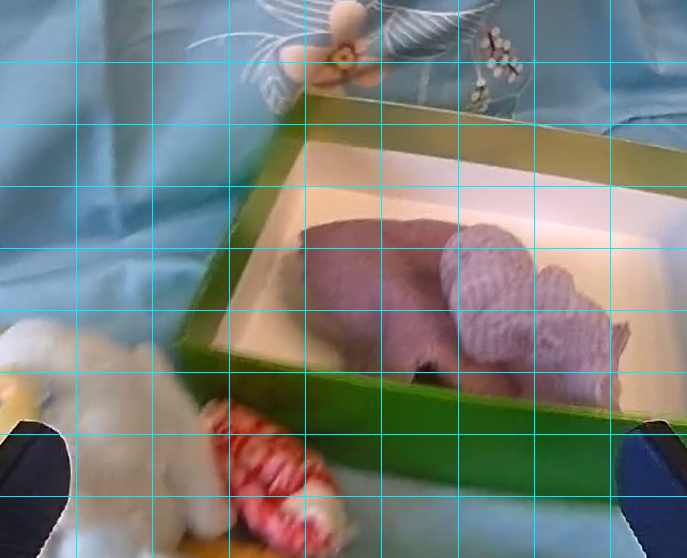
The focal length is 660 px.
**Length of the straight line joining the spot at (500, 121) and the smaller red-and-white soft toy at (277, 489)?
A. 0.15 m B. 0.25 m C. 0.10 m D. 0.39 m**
B.

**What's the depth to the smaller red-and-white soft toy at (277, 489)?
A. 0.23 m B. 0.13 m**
A.

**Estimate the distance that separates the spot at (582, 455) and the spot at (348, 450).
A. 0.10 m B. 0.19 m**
A.

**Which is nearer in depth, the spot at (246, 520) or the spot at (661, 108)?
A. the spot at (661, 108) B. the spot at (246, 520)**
B.

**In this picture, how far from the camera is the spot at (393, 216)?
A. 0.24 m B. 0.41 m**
B.

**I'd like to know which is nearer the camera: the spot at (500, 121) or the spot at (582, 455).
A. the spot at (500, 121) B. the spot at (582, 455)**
B.

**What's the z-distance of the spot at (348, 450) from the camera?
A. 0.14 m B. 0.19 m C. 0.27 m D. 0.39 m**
C.

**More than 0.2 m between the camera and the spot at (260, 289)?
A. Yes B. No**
A.

